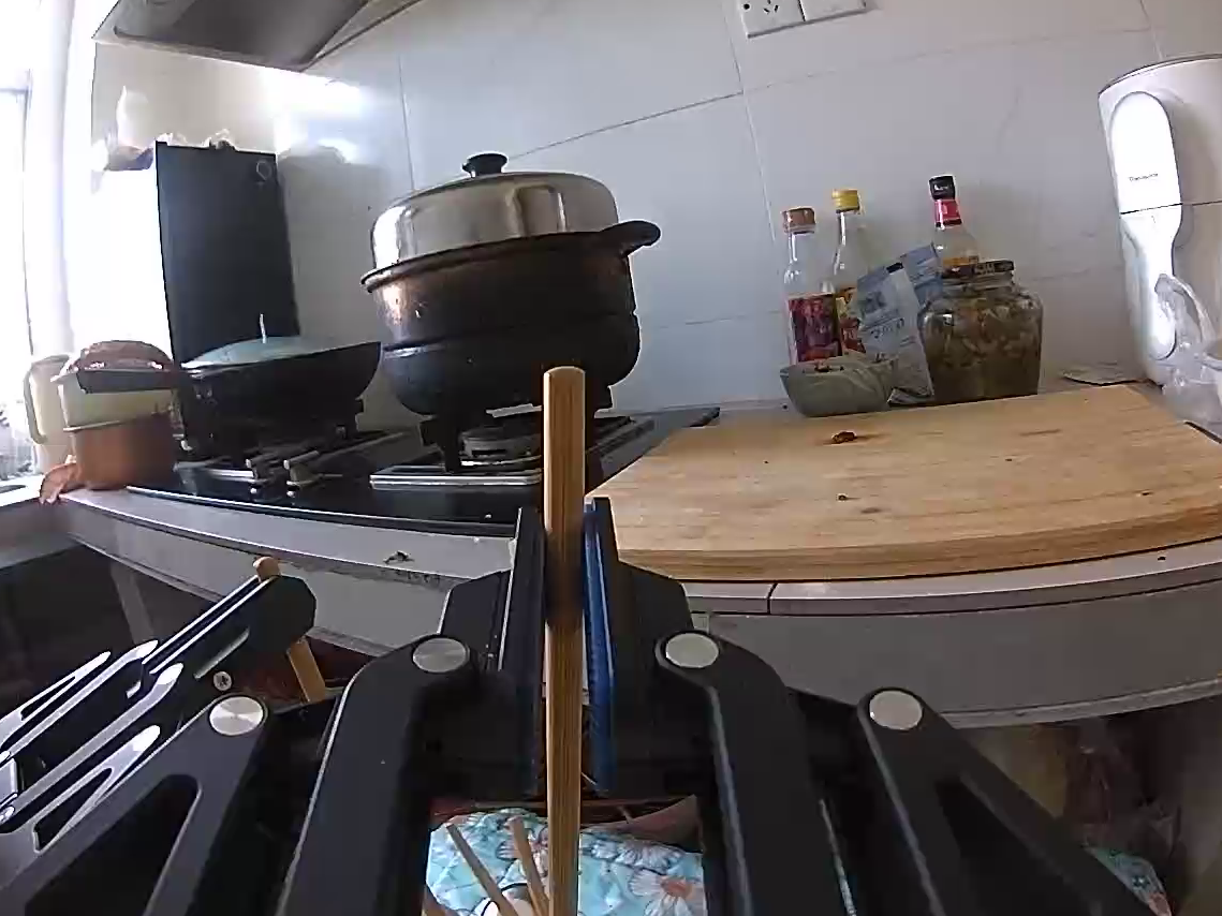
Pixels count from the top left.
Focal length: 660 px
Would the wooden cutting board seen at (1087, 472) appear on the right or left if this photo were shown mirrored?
left

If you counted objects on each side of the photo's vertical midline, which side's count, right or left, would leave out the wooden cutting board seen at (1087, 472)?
left

